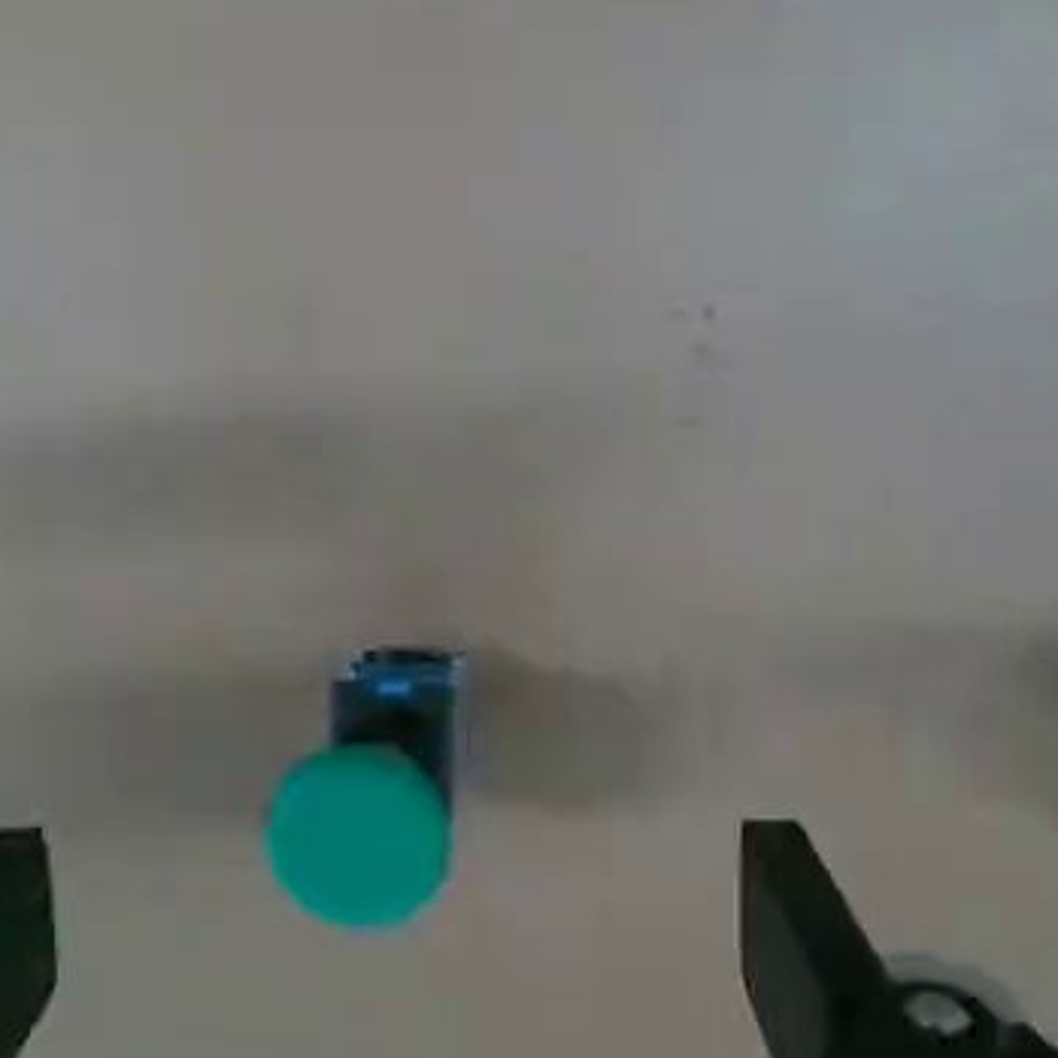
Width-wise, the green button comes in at 0.04 m.
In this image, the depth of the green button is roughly 0.24 m.
